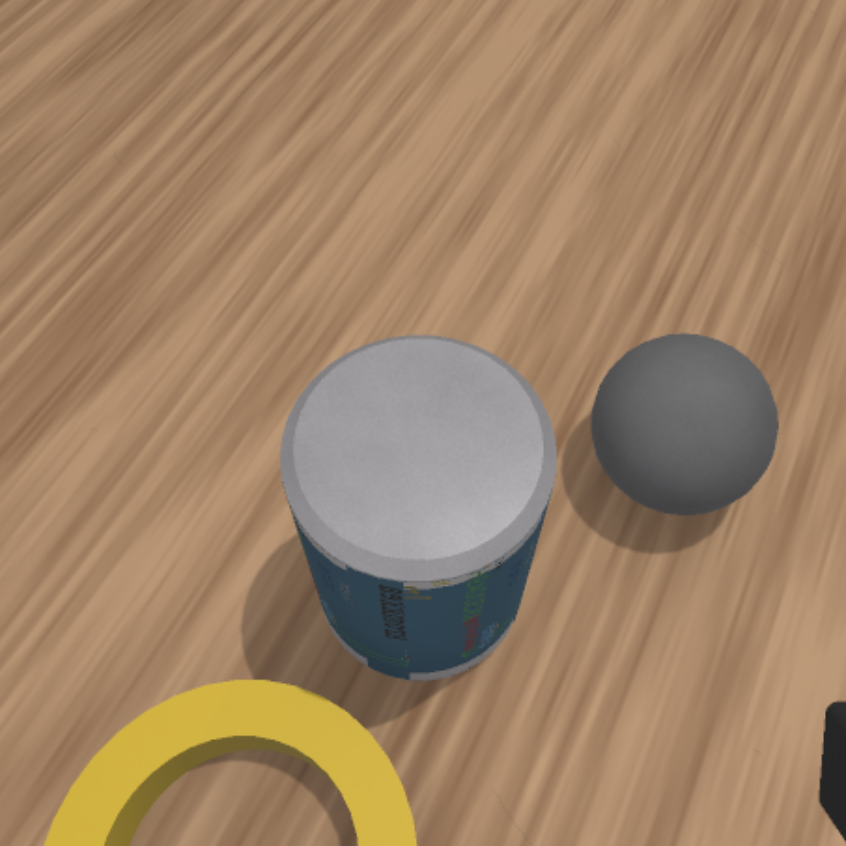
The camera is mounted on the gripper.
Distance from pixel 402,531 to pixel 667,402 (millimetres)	118
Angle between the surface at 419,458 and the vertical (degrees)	90
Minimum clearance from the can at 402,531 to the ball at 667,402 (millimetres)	37
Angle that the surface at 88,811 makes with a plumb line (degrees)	90
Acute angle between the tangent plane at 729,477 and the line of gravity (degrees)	25
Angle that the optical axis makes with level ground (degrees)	61
